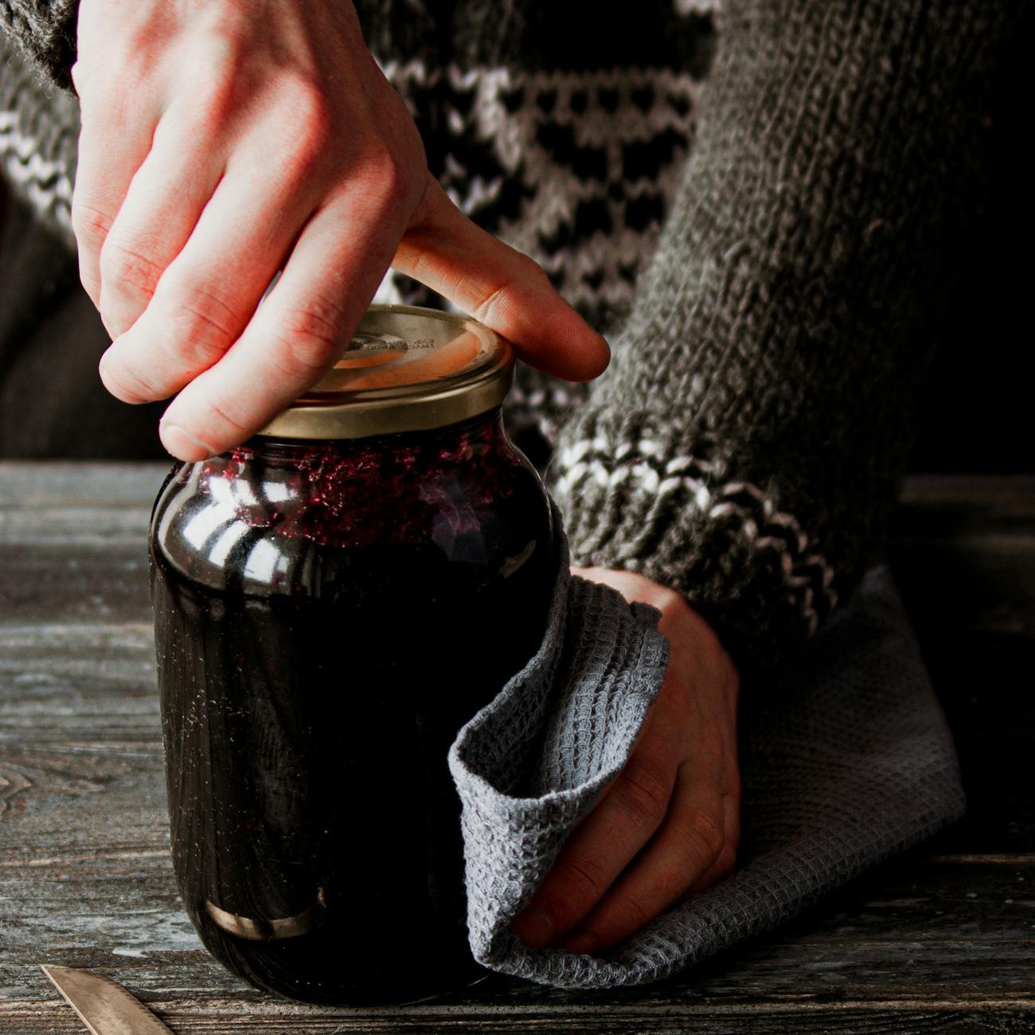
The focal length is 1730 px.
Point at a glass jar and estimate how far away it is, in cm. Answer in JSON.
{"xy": [342, 658], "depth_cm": 43.6}
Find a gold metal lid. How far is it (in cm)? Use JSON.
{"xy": [404, 378], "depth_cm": 43.9}
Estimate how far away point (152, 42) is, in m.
0.43
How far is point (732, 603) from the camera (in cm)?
57.7
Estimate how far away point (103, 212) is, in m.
0.43
